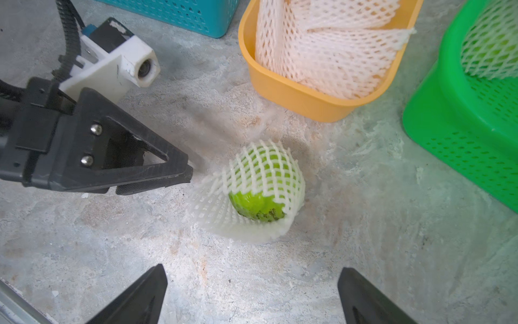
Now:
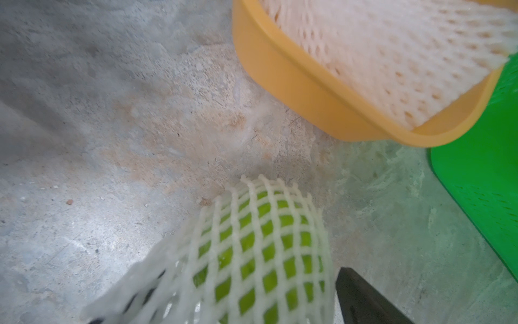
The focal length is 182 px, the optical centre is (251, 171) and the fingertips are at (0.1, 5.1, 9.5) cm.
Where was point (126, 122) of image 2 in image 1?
[199, 128]
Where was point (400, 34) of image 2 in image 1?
[332, 55]
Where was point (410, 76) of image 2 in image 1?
[342, 74]
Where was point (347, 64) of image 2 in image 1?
[310, 77]
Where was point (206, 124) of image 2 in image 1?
[238, 124]
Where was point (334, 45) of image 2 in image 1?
[303, 70]
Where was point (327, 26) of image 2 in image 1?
[298, 62]
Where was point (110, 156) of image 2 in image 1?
[190, 145]
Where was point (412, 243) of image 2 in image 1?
[403, 196]
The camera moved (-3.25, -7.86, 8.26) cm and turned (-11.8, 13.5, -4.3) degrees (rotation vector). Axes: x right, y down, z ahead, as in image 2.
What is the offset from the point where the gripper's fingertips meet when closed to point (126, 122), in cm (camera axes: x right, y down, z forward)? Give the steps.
Same point in image 1: (199, 128)
Lens distortion: small
Corrected for the turn = (199, 128) rotated by (11.8, -13.5, 4.3) degrees = (147, 72)
Shift in y = 72 − 122 = -50 px
Pixels from centre = 72 − 171 = -99 px
Depth = (focal length × move down − pixels from centre × move ahead) ÷ shift = (182 × (-7.86) − (-99) × 8.26) ÷ (-50) = (-1430.52 − (-817.74)) ÷ (-50) = -612.78 ÷ (-50) = 12.3 cm
Right of the camera ≈ -8.5 cm
Down from the camera ≈ -3.1 cm
Offset = (right, down, depth) − fingertips = (-8.5, -3.1, 12.3) − (0.1, 5.1, 9.5) = (-8.6, -8.2, 2.8) cm
Between the fingers? no
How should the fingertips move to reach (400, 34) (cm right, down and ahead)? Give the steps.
Same point in image 1: (332, 55)
Lens distortion: small
Corrected for the turn = (332, 55) rotated by (11.8, -13.5, 4.3) degrees = (304, 13)
Shift in x = 304 − 400 = -96 px
Pixels from centre = 304 − 251 = 53 px
Depth = (focal length × move right − pixels from centre × move ahead) ÷ shift = (182 × (-3.25) − 53 × 8.26) ÷ (-96) = (-591.5 − 437.78) ÷ (-96) = -1029.28 ÷ (-96) = 10.7 cm
Right of the camera ≈ 8.8 cm
Down from the camera ≈ -7.6 cm
Offset = (right, down, depth) − fingertips = (8.8, -7.6, 10.7) − (0.1, 5.1, 9.5) = (8.7, -12.7, 1.2) cm
Between the fingers? no
